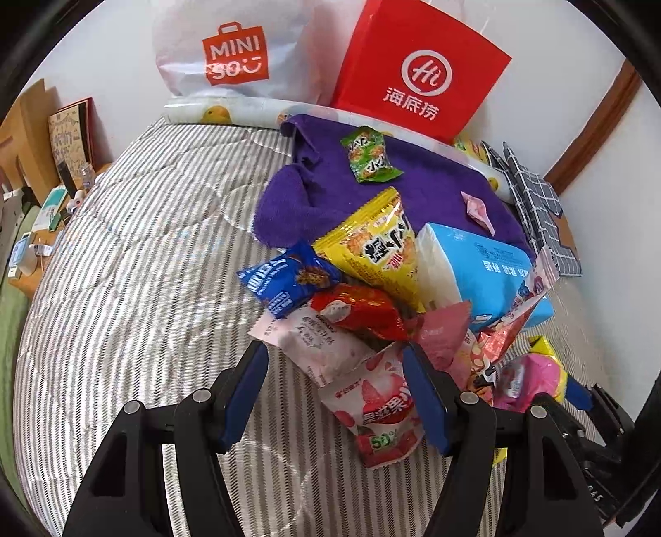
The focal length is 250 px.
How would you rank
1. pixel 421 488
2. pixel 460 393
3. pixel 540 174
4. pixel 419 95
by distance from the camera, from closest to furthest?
pixel 460 393, pixel 421 488, pixel 419 95, pixel 540 174

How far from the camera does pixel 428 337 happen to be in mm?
141

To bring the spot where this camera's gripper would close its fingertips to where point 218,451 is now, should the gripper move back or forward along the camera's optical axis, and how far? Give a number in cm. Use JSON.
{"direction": "back", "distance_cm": 7.1}

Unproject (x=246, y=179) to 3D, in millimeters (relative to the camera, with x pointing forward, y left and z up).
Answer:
(240, 93, 107)

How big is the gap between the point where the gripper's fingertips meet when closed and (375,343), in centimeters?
4.5

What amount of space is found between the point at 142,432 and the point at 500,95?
0.708 meters

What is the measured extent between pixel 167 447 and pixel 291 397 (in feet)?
0.284

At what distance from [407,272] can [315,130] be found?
0.801 ft

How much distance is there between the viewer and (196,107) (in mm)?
249

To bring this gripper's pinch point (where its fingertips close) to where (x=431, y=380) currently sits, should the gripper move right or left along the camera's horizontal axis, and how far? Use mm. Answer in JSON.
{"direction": "right", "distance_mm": 36}

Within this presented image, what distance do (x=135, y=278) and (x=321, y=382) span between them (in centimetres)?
15.5

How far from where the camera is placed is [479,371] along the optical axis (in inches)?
5.15

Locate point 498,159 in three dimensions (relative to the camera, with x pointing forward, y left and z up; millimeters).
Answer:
(441, -372, 276)

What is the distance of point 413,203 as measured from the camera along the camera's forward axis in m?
0.295

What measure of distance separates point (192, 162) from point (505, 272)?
0.338 m

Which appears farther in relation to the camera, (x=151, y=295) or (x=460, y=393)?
(x=151, y=295)

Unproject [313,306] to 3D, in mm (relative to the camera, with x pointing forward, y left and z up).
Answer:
(152, 13, -15)

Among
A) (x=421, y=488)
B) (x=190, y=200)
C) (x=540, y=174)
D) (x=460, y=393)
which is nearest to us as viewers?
(x=460, y=393)

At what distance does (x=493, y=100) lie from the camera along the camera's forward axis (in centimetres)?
38.1

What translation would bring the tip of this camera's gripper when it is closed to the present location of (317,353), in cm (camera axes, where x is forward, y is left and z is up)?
(1.3, 1.0, -0.8)

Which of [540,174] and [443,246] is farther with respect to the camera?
[540,174]

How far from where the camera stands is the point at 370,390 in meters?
0.138

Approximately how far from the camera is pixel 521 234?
0.297m

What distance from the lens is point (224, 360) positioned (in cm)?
14.2

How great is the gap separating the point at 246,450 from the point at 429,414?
0.345 ft

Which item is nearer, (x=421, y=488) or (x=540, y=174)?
(x=421, y=488)

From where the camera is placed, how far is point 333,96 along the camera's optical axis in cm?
37.8
